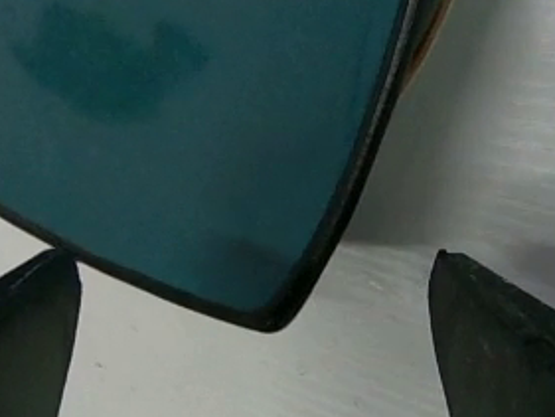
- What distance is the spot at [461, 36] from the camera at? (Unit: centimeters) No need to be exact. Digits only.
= 16
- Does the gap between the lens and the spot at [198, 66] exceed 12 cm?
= Yes
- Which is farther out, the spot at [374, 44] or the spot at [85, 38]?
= spot at [85, 38]
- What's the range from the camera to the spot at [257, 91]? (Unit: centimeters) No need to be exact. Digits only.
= 15
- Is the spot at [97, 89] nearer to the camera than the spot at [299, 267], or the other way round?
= spot at [299, 267]
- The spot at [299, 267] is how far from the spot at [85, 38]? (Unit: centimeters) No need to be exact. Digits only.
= 8
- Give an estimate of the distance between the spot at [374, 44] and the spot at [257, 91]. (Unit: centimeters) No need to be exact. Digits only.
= 3
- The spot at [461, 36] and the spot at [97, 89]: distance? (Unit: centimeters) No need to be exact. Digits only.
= 8
